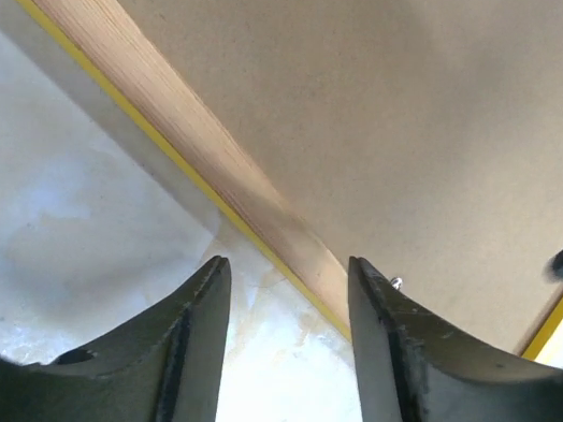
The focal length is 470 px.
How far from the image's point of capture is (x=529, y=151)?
22.9cm

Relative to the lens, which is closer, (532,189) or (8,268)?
(8,268)

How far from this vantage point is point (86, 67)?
12.8 cm

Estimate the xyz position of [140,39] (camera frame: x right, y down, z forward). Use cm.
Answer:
(-3.6, -4.4, 11.7)

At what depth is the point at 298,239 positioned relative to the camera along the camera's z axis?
169 mm

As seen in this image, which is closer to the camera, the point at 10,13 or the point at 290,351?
the point at 10,13

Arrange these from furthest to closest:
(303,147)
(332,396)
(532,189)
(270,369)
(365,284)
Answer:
(532,189), (332,396), (270,369), (303,147), (365,284)

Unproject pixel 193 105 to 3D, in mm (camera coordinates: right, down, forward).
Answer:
(-25, -30, 131)

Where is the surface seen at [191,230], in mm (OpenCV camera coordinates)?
(-30, 6, 156)

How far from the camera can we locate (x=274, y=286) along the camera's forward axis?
179 mm

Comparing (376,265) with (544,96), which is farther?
(544,96)

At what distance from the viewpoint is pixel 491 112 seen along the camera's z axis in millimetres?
207

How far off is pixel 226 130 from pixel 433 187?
0.103 m

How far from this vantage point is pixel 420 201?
0.199 m

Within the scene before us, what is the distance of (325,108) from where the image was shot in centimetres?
16.4

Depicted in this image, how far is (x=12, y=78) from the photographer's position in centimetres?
12.1

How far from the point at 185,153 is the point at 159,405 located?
3.59 inches

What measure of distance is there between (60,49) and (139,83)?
23mm

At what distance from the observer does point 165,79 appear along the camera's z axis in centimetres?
12.5

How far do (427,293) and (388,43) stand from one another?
11.2cm

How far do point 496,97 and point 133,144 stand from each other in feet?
0.524

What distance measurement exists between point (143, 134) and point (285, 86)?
0.159ft

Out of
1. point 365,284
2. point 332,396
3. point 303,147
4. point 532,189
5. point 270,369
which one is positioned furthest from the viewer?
point 532,189
